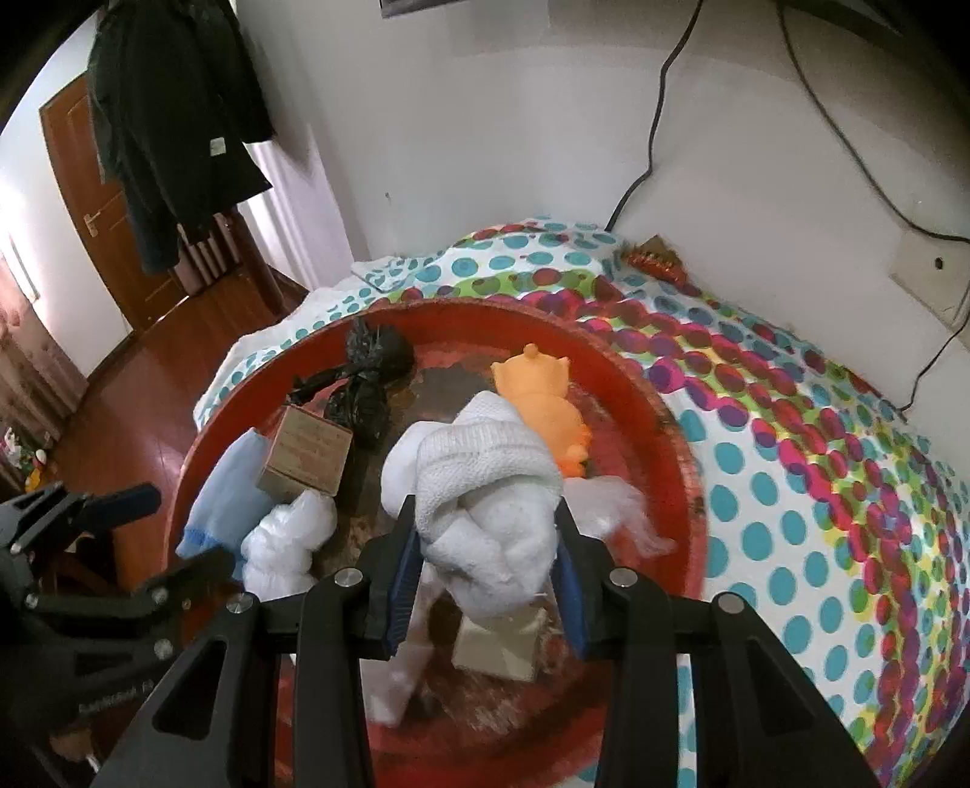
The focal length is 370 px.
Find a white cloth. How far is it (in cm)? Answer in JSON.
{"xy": [486, 485], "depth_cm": 10.0}
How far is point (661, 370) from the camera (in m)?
0.258
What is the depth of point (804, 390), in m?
0.233
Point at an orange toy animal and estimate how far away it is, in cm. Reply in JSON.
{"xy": [533, 381], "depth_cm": 21.1}
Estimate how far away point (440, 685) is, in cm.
14.9
